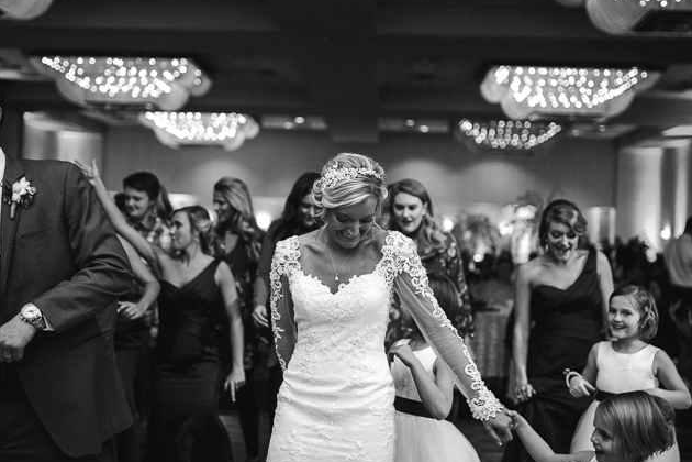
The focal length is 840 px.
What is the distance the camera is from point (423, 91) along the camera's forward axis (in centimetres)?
1460

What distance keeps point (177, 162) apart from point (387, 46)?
11.7 metres

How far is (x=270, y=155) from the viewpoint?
2016 centimetres

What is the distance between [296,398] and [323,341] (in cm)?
20

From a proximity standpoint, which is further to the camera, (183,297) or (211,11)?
(211,11)

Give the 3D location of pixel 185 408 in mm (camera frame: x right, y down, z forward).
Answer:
(-799, 881, 4149)

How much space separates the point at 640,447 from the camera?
8.09 feet

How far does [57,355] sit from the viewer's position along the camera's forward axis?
7.28 ft

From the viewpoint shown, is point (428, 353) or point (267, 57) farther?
point (267, 57)

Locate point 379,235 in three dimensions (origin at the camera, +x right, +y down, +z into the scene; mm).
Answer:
(108, 16, 2713)

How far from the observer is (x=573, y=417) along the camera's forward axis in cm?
385

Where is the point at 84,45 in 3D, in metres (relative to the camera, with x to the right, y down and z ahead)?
(-2.94, -2.07, 9.37)

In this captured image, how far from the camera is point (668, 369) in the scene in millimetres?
3287

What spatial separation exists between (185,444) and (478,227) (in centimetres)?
909

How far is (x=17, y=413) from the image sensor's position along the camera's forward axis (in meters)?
2.19

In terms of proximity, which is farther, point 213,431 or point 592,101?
point 592,101

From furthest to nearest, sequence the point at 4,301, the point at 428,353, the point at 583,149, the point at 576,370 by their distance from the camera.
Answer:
1. the point at 583,149
2. the point at 576,370
3. the point at 428,353
4. the point at 4,301

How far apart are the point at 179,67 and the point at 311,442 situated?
25.5 feet

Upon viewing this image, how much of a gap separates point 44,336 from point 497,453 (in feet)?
13.4

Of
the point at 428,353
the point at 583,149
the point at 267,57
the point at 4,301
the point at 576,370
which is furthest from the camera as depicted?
the point at 583,149

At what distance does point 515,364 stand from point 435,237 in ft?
2.39

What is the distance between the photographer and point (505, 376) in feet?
25.4

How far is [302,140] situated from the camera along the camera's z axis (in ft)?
66.1
